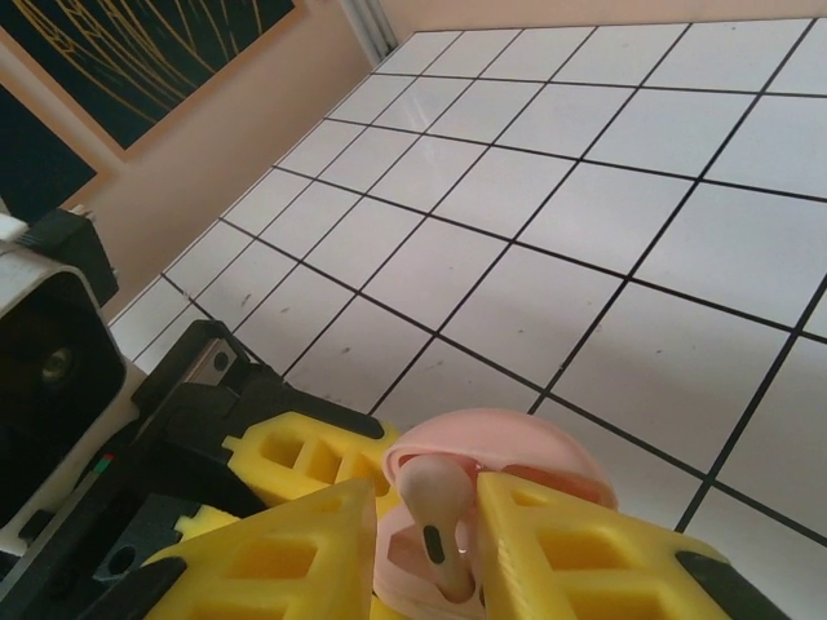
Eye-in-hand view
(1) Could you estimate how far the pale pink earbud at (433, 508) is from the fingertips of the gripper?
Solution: 0.1 inches.
